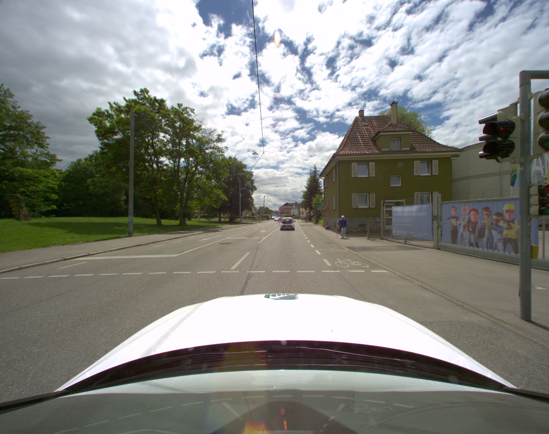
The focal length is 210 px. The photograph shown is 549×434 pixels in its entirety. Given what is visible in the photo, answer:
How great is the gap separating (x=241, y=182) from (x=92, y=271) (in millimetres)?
44178

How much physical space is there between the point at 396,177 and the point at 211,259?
60.5ft

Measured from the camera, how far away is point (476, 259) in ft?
22.5

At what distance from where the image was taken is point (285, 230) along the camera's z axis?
23497 millimetres

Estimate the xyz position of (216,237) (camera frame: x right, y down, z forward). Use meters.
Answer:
(-4.95, 1.73, 16.52)

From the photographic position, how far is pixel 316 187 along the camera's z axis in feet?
222

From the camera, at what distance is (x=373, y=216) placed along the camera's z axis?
18.4 meters

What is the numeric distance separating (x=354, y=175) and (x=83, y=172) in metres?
51.2

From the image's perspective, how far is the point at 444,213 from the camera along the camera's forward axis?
8.69 metres

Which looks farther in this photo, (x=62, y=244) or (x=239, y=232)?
(x=239, y=232)

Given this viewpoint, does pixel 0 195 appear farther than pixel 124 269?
Yes

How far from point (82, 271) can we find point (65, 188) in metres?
47.7

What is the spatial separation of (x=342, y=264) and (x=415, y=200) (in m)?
15.7

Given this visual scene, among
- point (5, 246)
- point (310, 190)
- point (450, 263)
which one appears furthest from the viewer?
point (310, 190)

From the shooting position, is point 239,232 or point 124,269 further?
point 239,232

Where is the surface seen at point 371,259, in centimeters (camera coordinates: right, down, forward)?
(330, 151, 727)

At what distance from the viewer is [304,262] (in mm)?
6987

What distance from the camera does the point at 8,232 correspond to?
14.2 meters

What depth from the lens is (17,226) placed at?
17.0m

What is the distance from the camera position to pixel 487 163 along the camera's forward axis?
25.4 metres

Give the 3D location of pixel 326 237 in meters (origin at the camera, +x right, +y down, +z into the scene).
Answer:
(3.57, 1.59, 15.36)

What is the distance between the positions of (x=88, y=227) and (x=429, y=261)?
26.9 m

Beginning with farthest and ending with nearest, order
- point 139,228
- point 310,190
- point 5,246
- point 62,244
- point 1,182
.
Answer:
point 310,190
point 1,182
point 139,228
point 62,244
point 5,246
